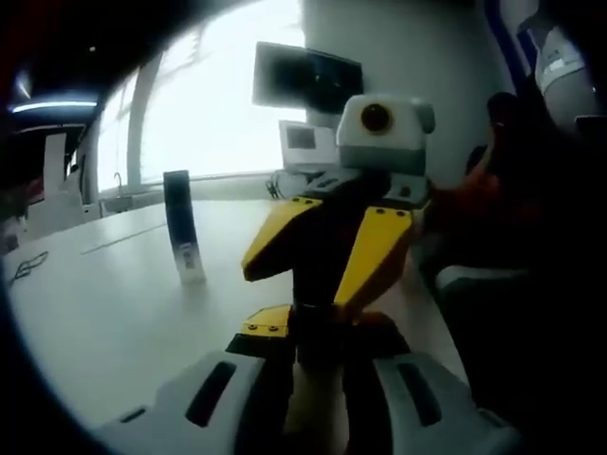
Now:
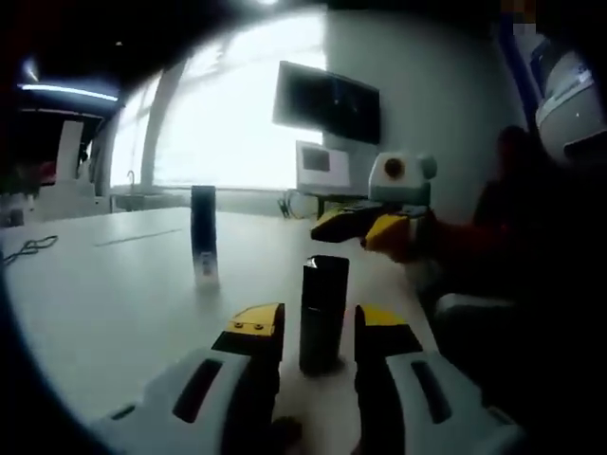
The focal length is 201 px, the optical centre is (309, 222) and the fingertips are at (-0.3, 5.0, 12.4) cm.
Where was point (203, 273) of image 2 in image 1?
[185, 266]
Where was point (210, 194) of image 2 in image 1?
[183, 179]
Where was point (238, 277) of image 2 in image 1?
[229, 269]
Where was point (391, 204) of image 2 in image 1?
[374, 173]
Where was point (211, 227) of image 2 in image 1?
[188, 216]
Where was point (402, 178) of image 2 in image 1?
[390, 133]
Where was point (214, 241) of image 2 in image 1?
[194, 230]
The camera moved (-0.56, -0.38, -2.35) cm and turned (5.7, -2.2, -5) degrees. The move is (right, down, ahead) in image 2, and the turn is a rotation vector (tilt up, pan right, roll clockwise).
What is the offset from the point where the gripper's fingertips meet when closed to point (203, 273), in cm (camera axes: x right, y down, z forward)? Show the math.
Match in image 1: (185, 266)
Lens distortion: too large to triangulate
Depth by eye ≈ 21.0 cm
Right of the camera ≈ -12.7 cm
Down from the camera ≈ 6.1 cm
From the fingertips = (right, down, depth) - fingertips = (-12.7, 6.1, 21.0) - (-0.3, 5.0, 12.4) = (-12.4, 1.1, 8.6) cm
Would the fingertips close on that exact spot? no
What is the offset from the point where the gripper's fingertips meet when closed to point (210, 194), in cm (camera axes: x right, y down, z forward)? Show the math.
Match in image 1: (183, 179)
Lens distortion: too large to triangulate
Depth by eye ≈ 20.8 cm
Right of the camera ≈ -11.4 cm
Down from the camera ≈ -3.2 cm
From the fingertips = (right, down, depth) - fingertips = (-11.4, -3.2, 20.8) - (-0.3, 5.0, 12.4) = (-11.1, -8.2, 8.4) cm
Would the fingertips close on that exact spot? no
